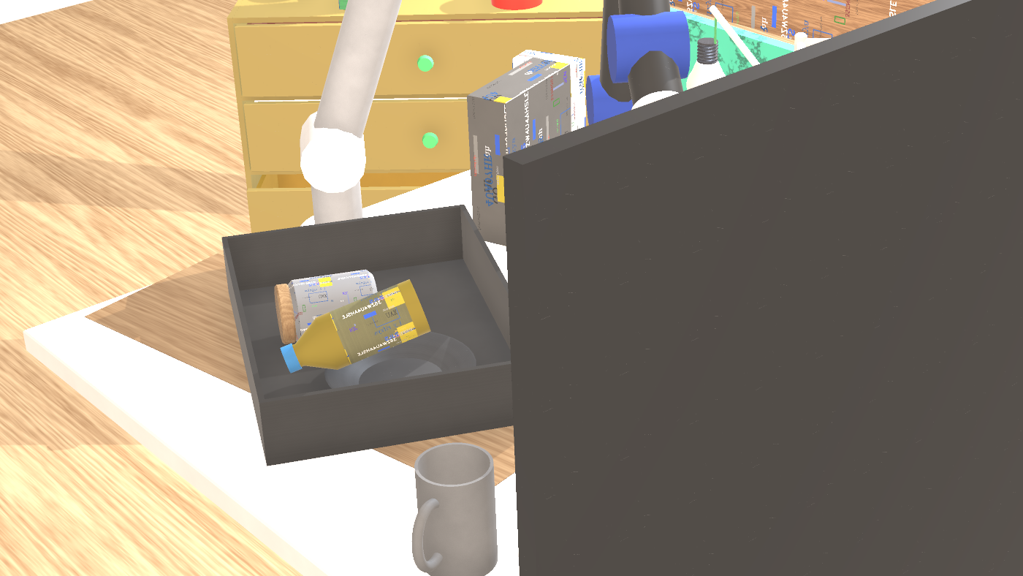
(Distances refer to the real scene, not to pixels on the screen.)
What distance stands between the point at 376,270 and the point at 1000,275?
2.701 ft

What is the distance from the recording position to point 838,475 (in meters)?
1.447

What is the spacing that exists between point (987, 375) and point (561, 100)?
0.770m

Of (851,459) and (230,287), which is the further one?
(230,287)

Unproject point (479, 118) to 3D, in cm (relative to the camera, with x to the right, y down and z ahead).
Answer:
(-3.9, -21.0, 205.5)

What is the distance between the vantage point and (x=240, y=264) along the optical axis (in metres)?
2.012

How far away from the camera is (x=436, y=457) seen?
59.76 inches

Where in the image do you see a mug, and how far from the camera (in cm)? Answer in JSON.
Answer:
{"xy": [455, 512], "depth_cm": 146.9}

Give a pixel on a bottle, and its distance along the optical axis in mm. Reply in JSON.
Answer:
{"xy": [359, 330], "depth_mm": 1778}

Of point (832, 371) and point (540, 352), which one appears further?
point (832, 371)

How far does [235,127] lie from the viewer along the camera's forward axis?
427.3 centimetres

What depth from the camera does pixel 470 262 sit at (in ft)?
6.689

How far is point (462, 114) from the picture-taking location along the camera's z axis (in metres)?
2.852

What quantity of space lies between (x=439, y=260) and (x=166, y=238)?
175.6cm

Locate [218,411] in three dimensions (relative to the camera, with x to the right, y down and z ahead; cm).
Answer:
(-31.5, 13.3, 178.3)

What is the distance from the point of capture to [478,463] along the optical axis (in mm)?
1517

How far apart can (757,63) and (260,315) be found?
25.78 inches

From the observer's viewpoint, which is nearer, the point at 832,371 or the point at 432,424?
the point at 832,371

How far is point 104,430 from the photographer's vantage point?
2.985m
